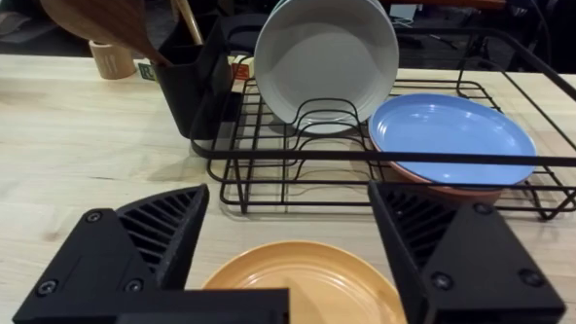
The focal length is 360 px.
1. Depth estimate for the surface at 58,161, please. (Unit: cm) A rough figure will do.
About 44 cm
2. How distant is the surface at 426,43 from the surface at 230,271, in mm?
About 3186 mm
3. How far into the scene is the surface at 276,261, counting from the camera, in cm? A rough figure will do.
About 32 cm
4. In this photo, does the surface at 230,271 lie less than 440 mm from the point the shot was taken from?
Yes
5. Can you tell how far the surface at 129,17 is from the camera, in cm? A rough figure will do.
About 29 cm
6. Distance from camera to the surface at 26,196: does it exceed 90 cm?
No
